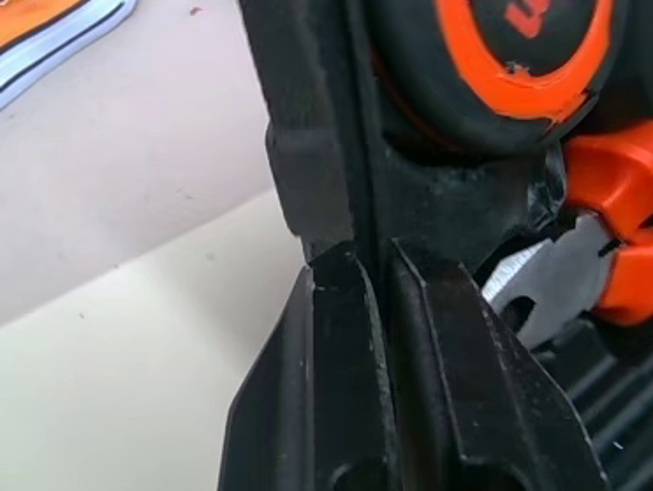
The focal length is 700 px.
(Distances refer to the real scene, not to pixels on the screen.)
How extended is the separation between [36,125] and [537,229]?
0.943 ft

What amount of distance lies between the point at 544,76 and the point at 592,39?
0.042 ft

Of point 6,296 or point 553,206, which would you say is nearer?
point 553,206

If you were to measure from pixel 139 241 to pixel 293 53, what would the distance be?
0.188 meters

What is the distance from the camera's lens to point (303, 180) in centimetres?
9.6

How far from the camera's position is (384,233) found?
9.3 centimetres

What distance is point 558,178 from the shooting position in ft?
0.424

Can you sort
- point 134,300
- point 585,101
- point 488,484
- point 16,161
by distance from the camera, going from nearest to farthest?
1. point 488,484
2. point 585,101
3. point 134,300
4. point 16,161

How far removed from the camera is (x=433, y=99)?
8.9 centimetres

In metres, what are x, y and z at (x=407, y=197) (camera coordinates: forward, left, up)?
(0.098, -0.011, 0.007)

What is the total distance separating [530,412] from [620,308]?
0.291 feet

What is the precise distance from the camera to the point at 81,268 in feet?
0.815

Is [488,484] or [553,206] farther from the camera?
[553,206]

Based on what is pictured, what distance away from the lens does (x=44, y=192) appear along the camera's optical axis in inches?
11.43

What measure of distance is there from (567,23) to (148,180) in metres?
0.219

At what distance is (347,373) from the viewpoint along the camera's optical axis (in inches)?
2.64

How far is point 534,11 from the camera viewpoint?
0.331 ft

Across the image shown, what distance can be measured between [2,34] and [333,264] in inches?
13.08

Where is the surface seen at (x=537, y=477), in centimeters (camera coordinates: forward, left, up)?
(6.0, -1.8, -2.0)

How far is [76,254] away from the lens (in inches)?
10.04

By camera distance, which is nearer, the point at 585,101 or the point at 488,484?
the point at 488,484

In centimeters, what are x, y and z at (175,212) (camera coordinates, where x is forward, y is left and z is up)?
(27.3, 6.0, 1.3)

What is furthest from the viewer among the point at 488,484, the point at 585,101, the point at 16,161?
the point at 16,161
